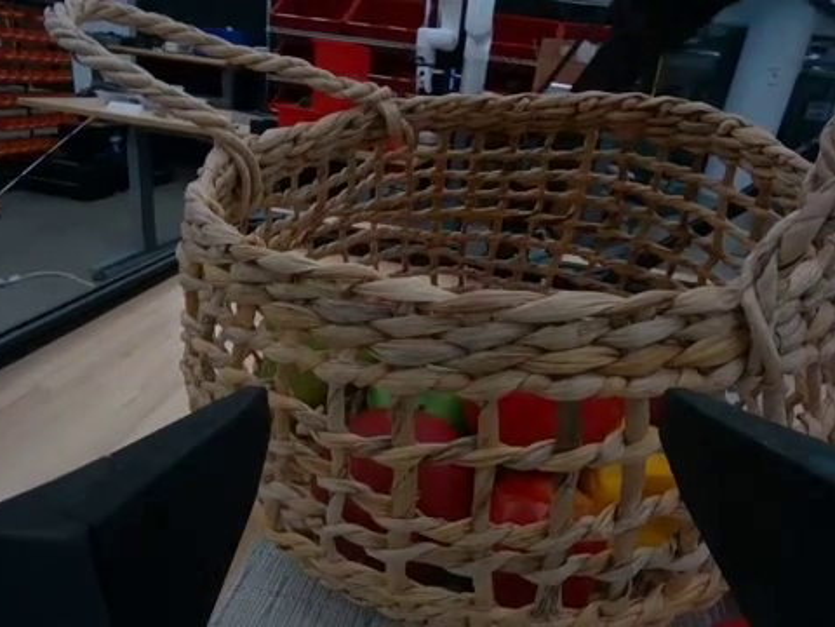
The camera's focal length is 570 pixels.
> left or right of the jaws: the basket seen at (501, 267)
Reply in plain English.
Right, as far as I can tell.
> Forward gap along the tool axis between gripper tips and the basket seen at (501, 267)? Reply in plain English.
Looks like 28.2 centimeters.
